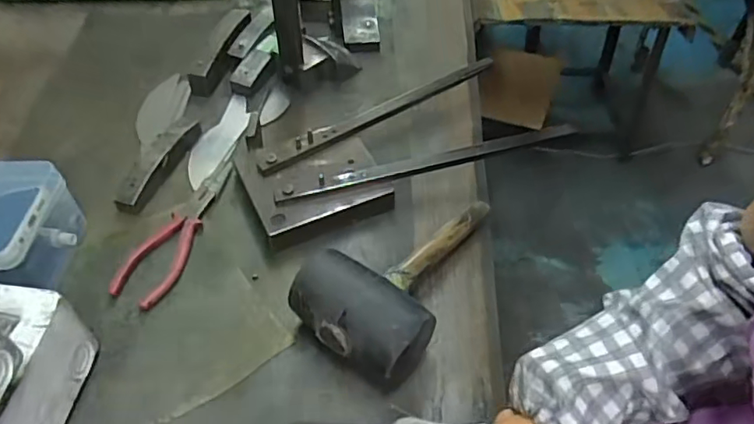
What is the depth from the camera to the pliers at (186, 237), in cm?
56.9
